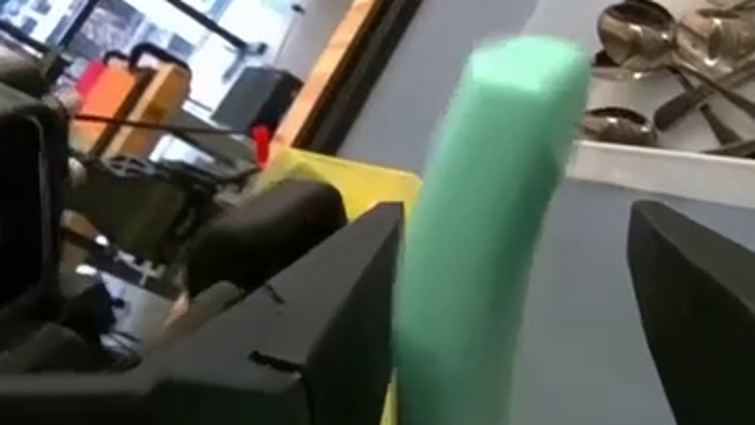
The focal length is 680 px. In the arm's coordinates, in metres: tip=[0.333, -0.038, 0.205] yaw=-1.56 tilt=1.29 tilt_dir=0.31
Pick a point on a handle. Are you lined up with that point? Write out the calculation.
Handle: pixel (484, 210)
Where the gripper would land if lowered straight down: right of the image
Offset right in the image ≈ 0.009 m (as if seen from straight overhead; perspective puts the point's pixel left of the landing spot)
Offset up in the image ≈ -0.011 m
Image right, in the arm's axes = (cos(yaw), sin(yaw)) = (cos(-1.56), sin(-1.56)) = (0.011, -1.000)
Image up, in the arm's axes = (-sin(yaw), cos(yaw)) = (1.000, 0.011)
Move = offset right * image right + offset up * image up = 0.009 * (0.011, -1.000) + (-0.011) * (1.000, 0.011) = (-0.011, -0.009) m
New position = tip + move = (0.333, -0.038) + (-0.011, -0.009) = (0.322, -0.047) m
Distance to move = sqrt((-0.011)^2 + (-0.009)^2) = 0.014 m
Lined up (within 0.02 m)? 0.014 < 0.02, so yes
